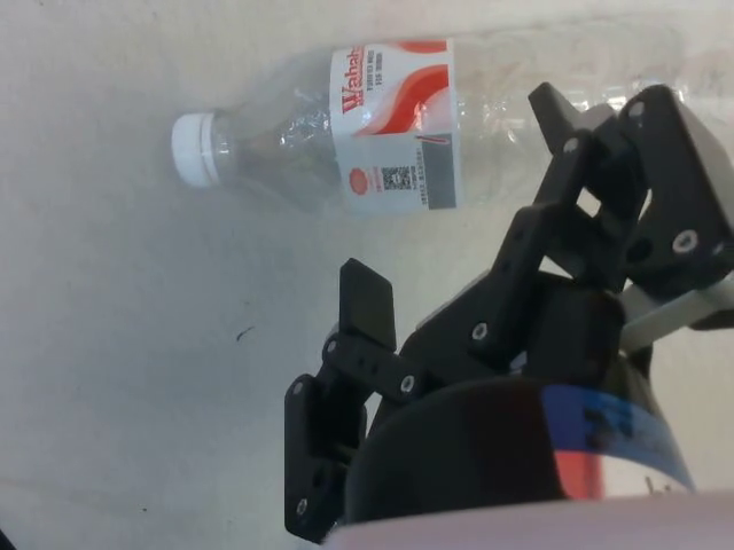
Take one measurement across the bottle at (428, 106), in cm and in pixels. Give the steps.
Real span ≈ 6.6 cm
Opposite edges: (421, 41), (439, 207)
Apparent span = sqrt((439 - 421)^2 + (207 - 41)^2) = 167 px
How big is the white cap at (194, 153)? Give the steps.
Real span ≈ 3.1 cm
Opposite edges: (191, 113), (197, 186)
Apparent span = sqrt((197 - 191)^2 + (186 - 113)^2) = 73 px
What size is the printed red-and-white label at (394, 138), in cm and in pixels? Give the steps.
Real span ≈ 6.8 cm
Opposite edges: (388, 42), (400, 213)
Apparent span = sqrt((400 - 388)^2 + (213 - 42)^2) = 171 px
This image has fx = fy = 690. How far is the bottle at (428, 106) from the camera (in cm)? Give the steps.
Depth = focal length * real span / apparent span = 690 * 6.6 / 167 = 27.3 cm
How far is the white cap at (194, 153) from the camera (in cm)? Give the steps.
Depth = focal length * real span / apparent span = 690 * 3.1 / 73 = 29.3 cm
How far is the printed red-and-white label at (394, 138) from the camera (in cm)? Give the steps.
Depth = focal length * real span / apparent span = 690 * 6.8 / 171 = 27.4 cm
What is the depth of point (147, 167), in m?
0.338
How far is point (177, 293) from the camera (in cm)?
39.3
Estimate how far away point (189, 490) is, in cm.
52.4
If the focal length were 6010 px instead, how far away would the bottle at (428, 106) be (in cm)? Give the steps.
Depth = focal length * real span / apparent span = 6010 * 6.6 / 167 = 237.5 cm
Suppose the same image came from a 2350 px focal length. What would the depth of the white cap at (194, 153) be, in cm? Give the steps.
Depth = focal length * real span / apparent span = 2350 * 3.1 / 73 = 99.8 cm
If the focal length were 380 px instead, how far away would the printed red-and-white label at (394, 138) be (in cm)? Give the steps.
Depth = focal length * real span / apparent span = 380 * 6.8 / 171 = 15.1 cm
